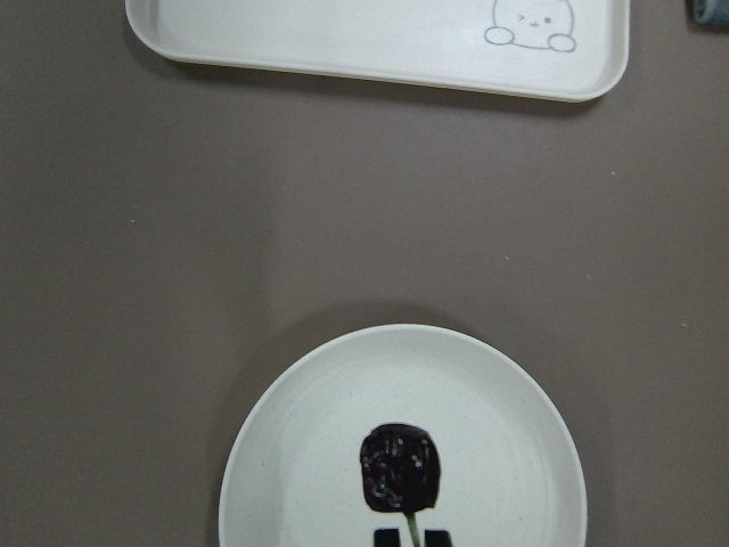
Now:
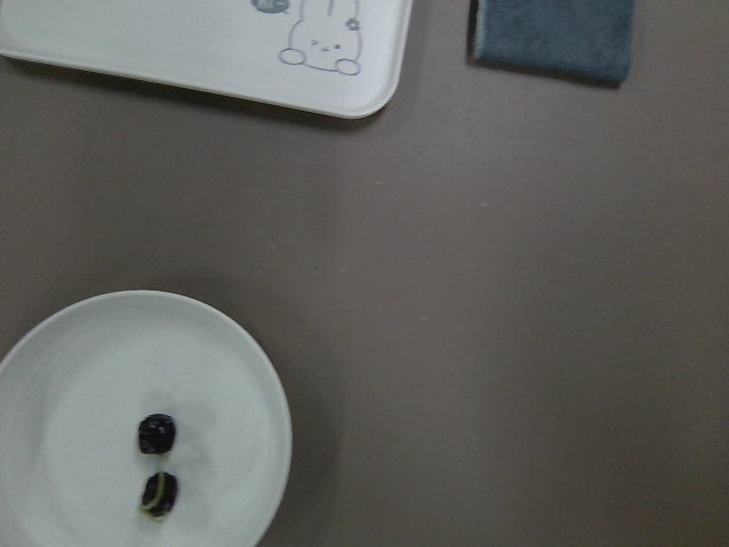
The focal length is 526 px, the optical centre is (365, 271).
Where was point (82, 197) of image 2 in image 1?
[284, 222]
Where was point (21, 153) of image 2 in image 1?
[205, 176]
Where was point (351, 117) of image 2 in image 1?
[577, 101]
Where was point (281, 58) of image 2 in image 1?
[487, 38]
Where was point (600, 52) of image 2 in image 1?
out of view
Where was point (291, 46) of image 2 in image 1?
[495, 23]
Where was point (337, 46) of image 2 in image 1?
[547, 19]
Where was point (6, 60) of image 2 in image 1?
[169, 65]
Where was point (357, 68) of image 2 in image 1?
[572, 44]
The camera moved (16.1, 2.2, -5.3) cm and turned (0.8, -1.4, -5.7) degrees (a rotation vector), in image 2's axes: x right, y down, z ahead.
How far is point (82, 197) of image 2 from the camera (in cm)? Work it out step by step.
Same point in image 1: (284, 222)
Lens distortion: small
Corrected for the turn = (284, 222) rotated by (-0.8, 1.4, 5.7) degrees = (302, 222)
Shift in x = 302 - 82 = 220 px
Pixels from centre = 302 - 365 = -63 px
Depth = (focal length * move right - pixels from centre * move ahead) / shift = (526 * 16.1 - (-63) * (-5.3)) / 220 = (8468.6 - 333.9) / 220 = 8134.7 / 220 = 37.0 cm
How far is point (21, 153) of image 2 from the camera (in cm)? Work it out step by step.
Same point in image 1: (205, 176)
Lens distortion: small
Corrected for the turn = (205, 176) rotated by (-0.8, 1.4, 5.7) degrees = (229, 170)
Shift in x = 229 - 21 = 208 px
Pixels from centre = 229 - 365 = -136 px
Depth = (focal length * move right - pixels from centre * move ahead) / shift = (526 * 16.1 - (-136) * (-5.3)) / 208 = (8468.6 - 720.8) / 208 = 7747.8 / 208 = 37.2 cm
